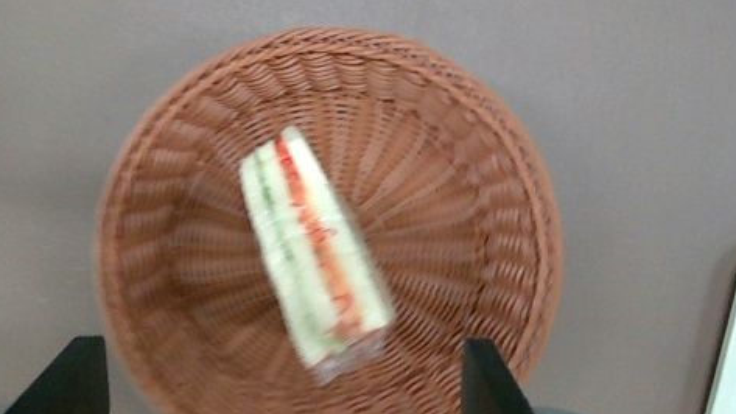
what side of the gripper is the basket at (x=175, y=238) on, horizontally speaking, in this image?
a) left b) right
a
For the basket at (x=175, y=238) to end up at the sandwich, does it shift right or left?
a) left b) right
b
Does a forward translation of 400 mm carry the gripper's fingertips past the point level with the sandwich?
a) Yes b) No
a
